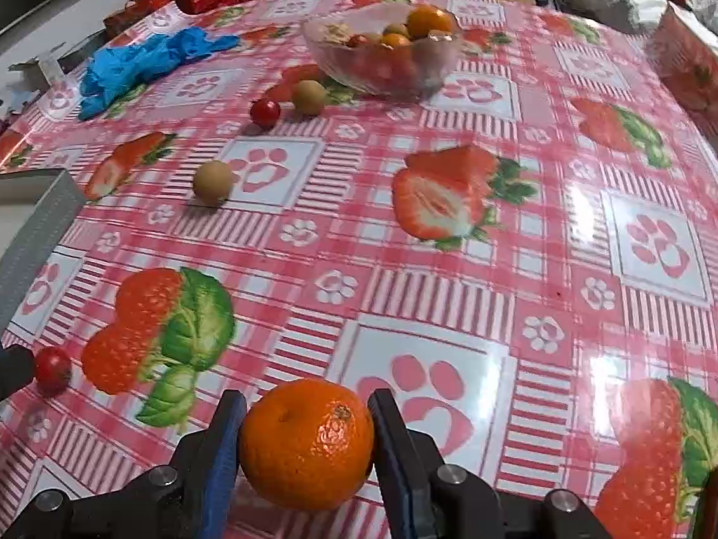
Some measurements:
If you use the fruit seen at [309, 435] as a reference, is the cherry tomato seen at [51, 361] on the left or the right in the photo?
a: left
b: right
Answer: a
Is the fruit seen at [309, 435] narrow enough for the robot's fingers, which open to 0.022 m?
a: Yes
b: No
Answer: b
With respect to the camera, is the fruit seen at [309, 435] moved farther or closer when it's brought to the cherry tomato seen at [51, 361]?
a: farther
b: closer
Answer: a
